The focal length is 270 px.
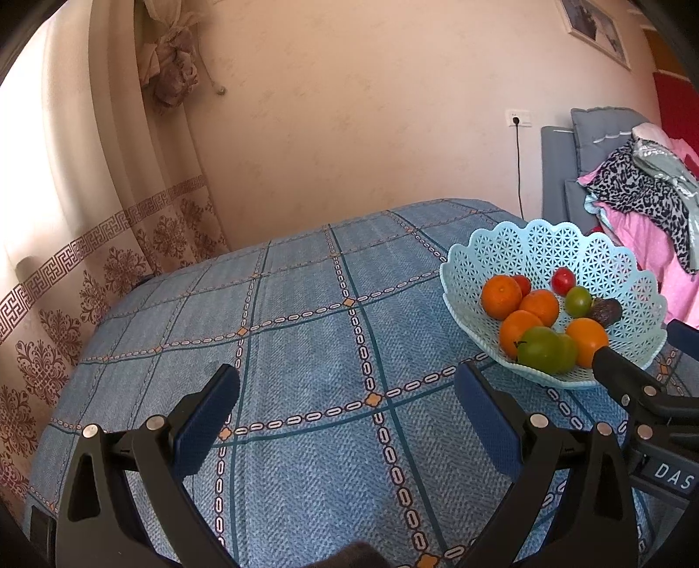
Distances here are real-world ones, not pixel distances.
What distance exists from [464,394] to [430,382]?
0.106 meters

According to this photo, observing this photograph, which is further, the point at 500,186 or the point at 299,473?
the point at 500,186

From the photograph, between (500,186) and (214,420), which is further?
(500,186)

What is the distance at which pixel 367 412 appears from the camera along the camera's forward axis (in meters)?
0.183

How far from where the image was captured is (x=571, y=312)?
18.0 centimetres

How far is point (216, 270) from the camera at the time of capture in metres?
0.462

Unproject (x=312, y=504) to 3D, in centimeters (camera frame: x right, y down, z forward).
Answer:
(-2.2, 13.6, 12.8)

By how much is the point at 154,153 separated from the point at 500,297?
895 mm

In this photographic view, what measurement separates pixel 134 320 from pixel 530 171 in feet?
5.618

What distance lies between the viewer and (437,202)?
52.1 centimetres

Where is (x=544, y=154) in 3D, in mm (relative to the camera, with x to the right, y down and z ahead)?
(1088, -743, 1037)

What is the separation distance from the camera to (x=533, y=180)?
3.750 feet

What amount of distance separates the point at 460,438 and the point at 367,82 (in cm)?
119.3

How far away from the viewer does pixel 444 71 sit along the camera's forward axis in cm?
84.5

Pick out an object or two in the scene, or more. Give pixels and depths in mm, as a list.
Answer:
- basket (551, 244): 235 mm

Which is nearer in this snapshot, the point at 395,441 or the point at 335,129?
the point at 395,441

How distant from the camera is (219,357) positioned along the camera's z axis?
26.0cm

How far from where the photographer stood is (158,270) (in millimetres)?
642
